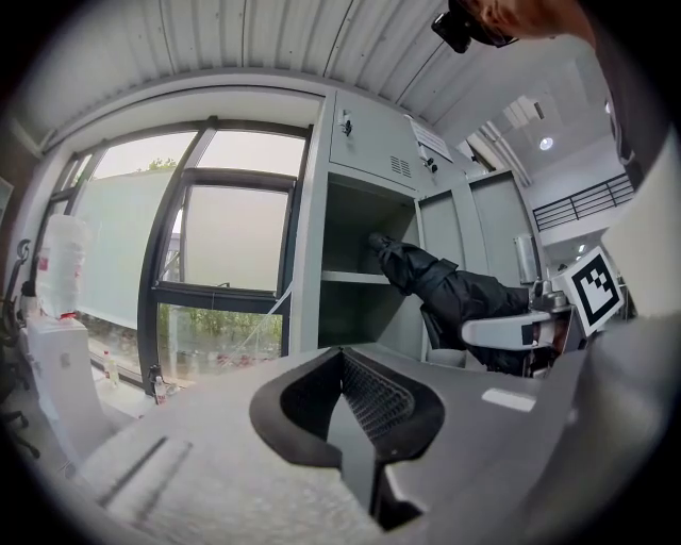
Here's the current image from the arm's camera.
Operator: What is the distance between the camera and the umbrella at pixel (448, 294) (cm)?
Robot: 17.3 centimetres
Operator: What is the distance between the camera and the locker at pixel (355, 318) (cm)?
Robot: 71.5 centimetres
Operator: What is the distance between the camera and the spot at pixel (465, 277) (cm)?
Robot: 16.6 centimetres
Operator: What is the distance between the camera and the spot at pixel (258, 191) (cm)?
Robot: 104.6 centimetres
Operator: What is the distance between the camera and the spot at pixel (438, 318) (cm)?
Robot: 18.1 centimetres
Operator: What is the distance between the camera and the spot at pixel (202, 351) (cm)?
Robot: 82.3 centimetres
